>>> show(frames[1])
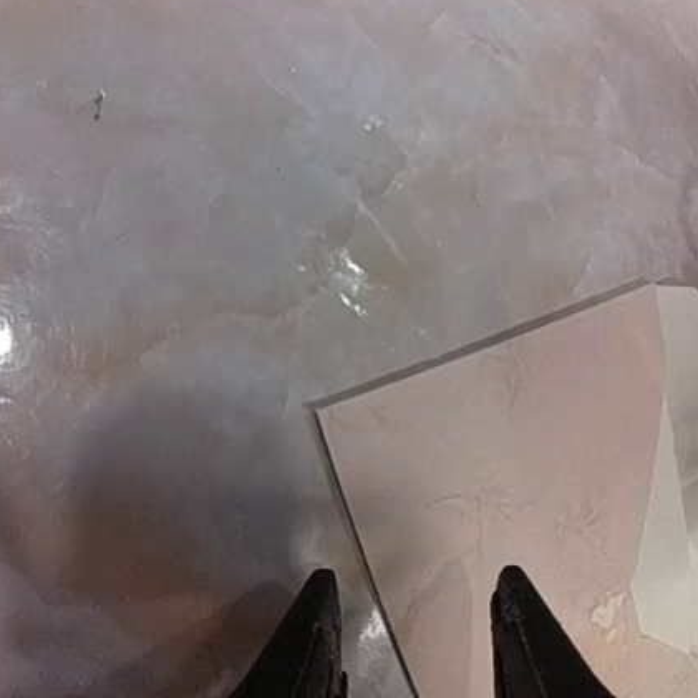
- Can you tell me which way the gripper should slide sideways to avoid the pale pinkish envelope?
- left
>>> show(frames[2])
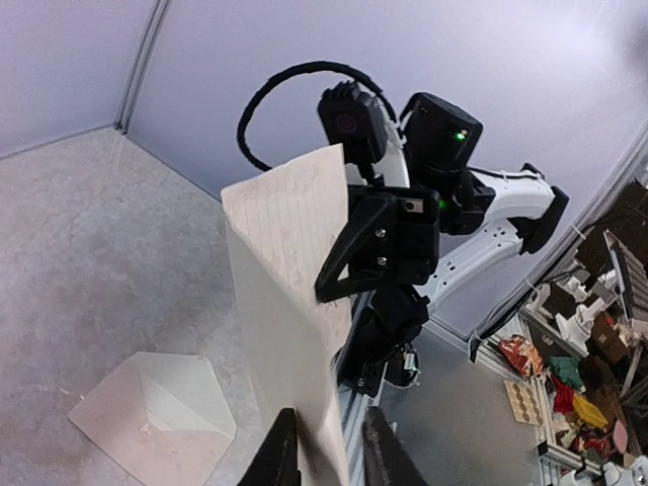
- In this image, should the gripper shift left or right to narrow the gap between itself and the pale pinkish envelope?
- left
